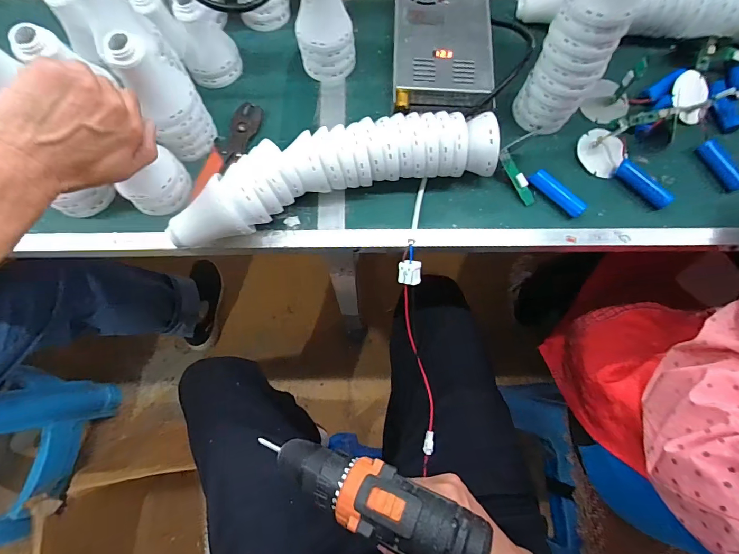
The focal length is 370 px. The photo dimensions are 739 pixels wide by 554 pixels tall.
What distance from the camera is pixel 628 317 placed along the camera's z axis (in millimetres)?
574

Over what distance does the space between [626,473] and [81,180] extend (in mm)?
664

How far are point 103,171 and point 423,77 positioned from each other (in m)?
0.33

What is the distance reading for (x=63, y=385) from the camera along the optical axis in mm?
922

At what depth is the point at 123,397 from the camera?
1130mm

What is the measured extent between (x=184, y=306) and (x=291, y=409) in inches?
15.01

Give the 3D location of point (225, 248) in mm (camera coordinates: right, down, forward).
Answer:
(-161, -32, 416)

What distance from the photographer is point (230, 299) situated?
1121 mm

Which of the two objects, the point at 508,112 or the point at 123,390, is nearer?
the point at 508,112

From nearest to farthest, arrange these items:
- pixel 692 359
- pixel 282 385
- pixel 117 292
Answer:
pixel 692 359, pixel 117 292, pixel 282 385

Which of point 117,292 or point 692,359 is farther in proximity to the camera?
point 117,292

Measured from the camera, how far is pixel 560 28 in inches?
14.43

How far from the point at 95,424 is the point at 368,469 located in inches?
45.07

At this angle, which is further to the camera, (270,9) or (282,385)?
(282,385)

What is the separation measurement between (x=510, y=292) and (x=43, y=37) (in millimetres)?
1077

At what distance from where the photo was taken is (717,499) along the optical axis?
0.965ft

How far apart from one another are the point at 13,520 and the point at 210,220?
0.95m

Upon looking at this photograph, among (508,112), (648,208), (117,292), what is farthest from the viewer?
(117,292)

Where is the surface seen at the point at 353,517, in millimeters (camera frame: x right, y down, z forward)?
(-12, 185, 286)

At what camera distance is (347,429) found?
105.3 cm

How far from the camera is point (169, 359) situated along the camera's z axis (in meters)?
1.08

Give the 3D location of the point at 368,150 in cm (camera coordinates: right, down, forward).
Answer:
(-0.1, -12.9, 38.0)

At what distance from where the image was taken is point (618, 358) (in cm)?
53.7
